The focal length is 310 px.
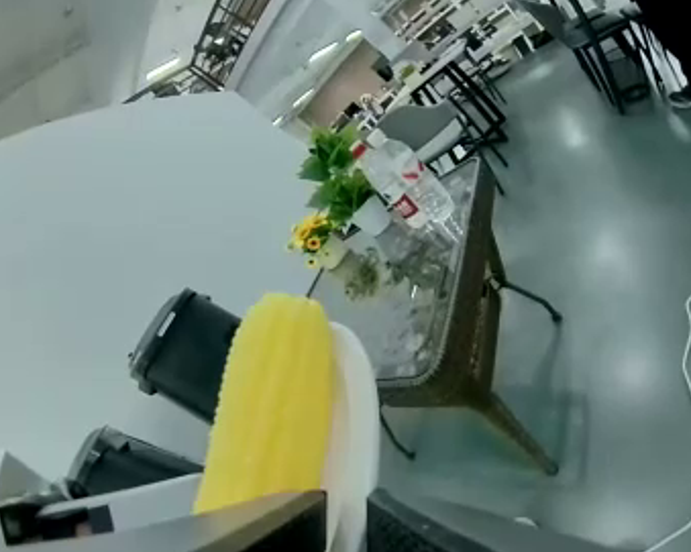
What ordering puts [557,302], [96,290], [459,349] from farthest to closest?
[96,290] > [557,302] > [459,349]

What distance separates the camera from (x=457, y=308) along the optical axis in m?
0.454

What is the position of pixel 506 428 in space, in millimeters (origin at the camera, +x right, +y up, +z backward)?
(385, -346, -613)

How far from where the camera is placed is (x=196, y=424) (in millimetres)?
1592

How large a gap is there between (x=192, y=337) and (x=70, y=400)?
84.5cm

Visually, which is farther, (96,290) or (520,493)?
(96,290)

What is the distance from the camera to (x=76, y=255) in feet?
5.513

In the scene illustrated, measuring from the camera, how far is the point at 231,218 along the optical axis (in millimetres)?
2412

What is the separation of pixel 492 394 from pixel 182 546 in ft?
2.292

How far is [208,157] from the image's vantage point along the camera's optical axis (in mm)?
2599

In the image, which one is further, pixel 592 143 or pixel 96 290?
pixel 96 290

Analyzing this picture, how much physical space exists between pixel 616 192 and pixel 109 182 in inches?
120.62

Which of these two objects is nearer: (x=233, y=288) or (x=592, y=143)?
(x=592, y=143)

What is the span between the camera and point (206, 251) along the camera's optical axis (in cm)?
217.0

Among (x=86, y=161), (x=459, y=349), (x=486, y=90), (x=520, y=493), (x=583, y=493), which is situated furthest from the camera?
(x=486, y=90)

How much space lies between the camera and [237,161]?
108.00 inches

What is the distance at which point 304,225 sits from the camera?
3.183 feet

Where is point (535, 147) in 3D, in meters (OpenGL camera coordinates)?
(1.215, 0.891, -1.845)

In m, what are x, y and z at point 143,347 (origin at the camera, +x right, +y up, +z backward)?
(-1.019, -0.317, -1.368)

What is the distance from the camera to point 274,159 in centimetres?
300.8

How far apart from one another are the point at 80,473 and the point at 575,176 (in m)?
2.787

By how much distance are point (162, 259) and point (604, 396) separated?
7.911 ft

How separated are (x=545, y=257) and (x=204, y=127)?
2970mm
